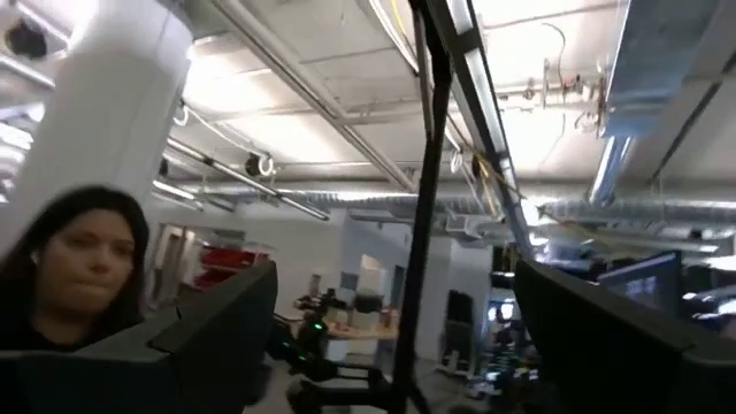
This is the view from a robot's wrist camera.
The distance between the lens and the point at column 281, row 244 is 536 cm.
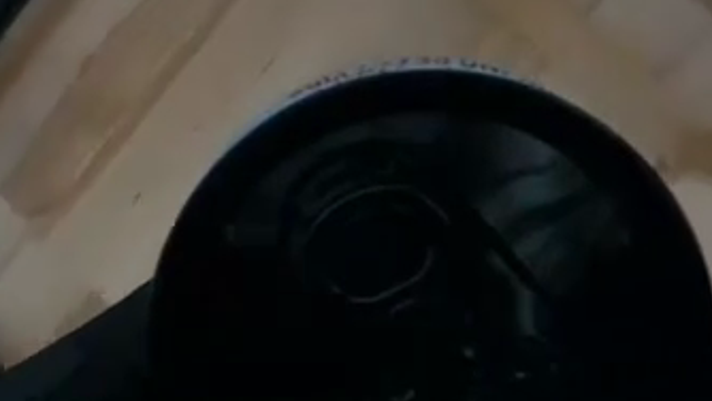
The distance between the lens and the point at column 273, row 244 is 7 cm.
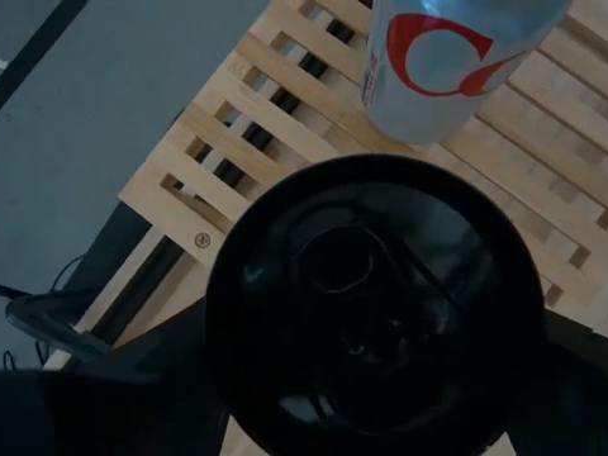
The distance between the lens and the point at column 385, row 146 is 23 cm.
